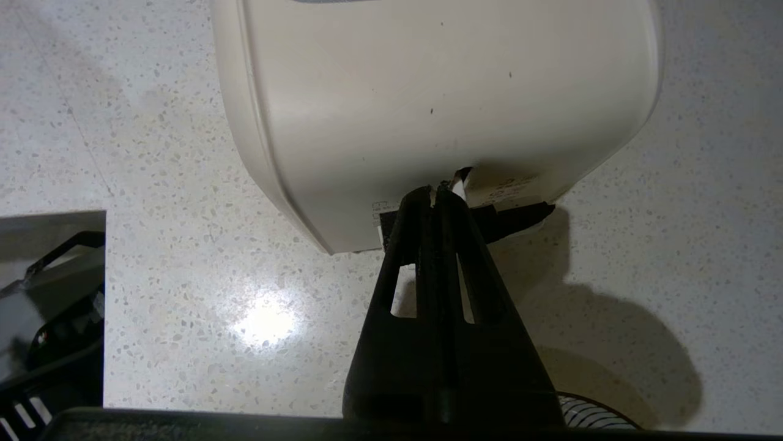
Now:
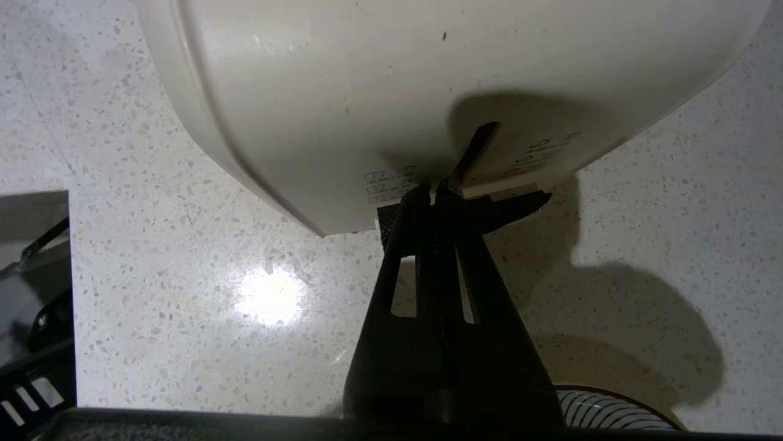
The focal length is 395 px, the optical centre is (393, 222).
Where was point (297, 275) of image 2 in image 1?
[306, 290]
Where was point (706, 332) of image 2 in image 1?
[670, 347]
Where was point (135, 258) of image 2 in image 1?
[162, 272]
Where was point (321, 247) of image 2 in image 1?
[328, 265]
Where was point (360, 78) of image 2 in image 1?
[376, 139]
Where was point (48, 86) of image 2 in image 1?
[94, 119]
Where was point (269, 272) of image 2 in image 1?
[281, 286]
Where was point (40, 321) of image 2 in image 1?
[39, 338]
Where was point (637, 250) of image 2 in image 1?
[608, 272]
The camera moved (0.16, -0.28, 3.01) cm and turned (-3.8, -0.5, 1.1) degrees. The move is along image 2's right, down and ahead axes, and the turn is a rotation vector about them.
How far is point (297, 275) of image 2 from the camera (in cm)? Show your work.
Same point in image 1: (306, 290)
Lens distortion: small
With the camera's turn undone = (306, 290) rotated by (3.8, 0.5, -1.1) degrees = (311, 265)
Shift in x = 311 - 297 = 14 px
Pixels from centre = 311 - 393 = -82 px
Depth = (focal length · move right - pixels from centre · move ahead) / shift = (395 · 0.16 - (-82) · 3.01) / 14 = (63.2 - (-246.82)) / 14 = 310.02 / 14 = 22.1 cm
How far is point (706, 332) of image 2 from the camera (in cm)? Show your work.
Same point in image 1: (670, 347)
Lens distortion: small
With the camera's turn undone = (670, 347) rotated by (3.8, 0.5, -1.1) degrees = (672, 314)
Shift in x = 672 - 706 = -34 px
Pixels from centre = 672 - 393 = 279 px
Depth = (focal length · move right - pixels from centre · move ahead) / shift = (395 · 0.16 - 279 · 3.01) / (-34) = (63.2 - 839.79) / (-34) = -776.59 / (-34) = 22.8 cm
